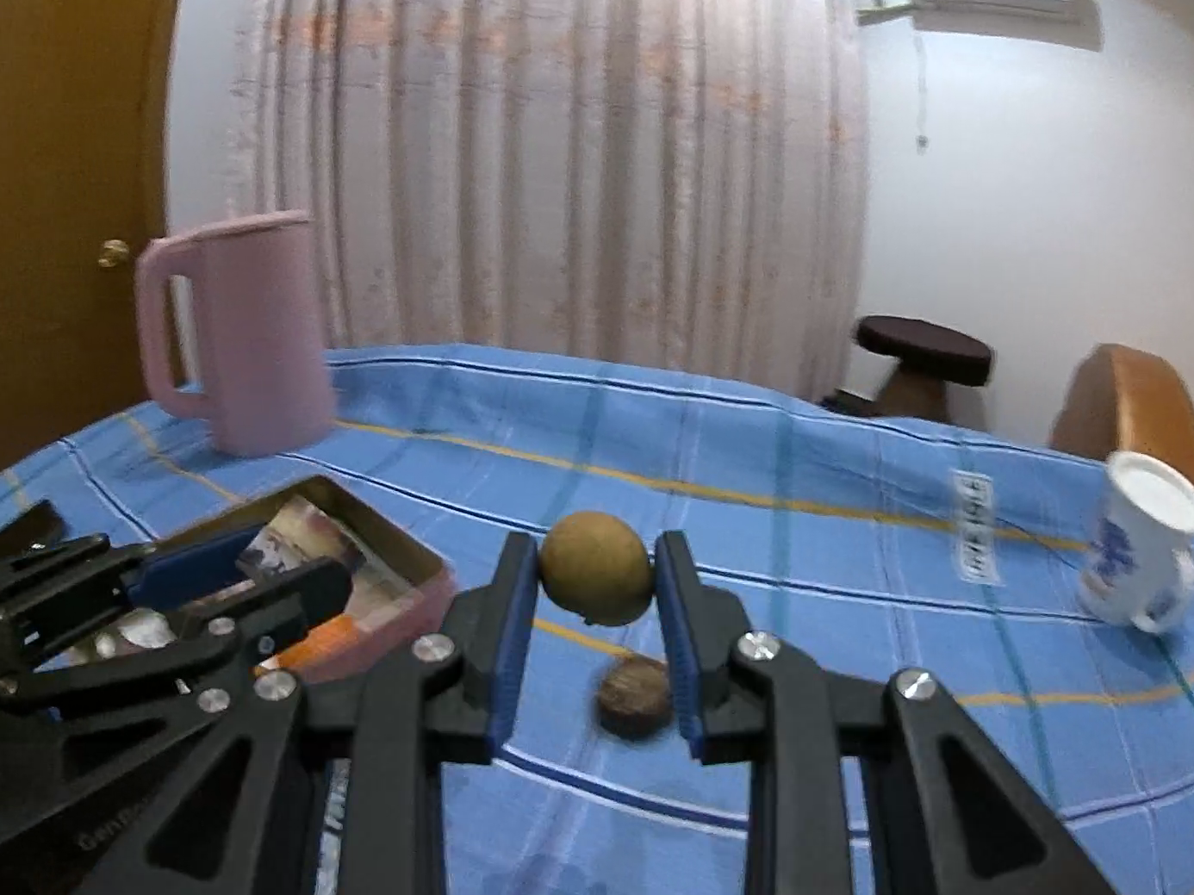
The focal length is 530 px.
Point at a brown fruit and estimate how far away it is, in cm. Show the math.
Location: (594, 562)
Edges: (597, 512), (597, 623)
Apparent size = 623 - 512 = 111 px
Actual size ~ 2.5 cm
Distance = focal length * actual size / apparent size = 530 * 2.5 / 111 = 11.9 cm
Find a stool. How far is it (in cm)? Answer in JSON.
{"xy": [934, 357], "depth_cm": 166.0}
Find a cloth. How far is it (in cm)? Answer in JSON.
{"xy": [718, 473], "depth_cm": 37.7}
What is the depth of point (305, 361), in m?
0.430
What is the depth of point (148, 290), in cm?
31.5
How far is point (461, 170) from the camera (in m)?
1.056
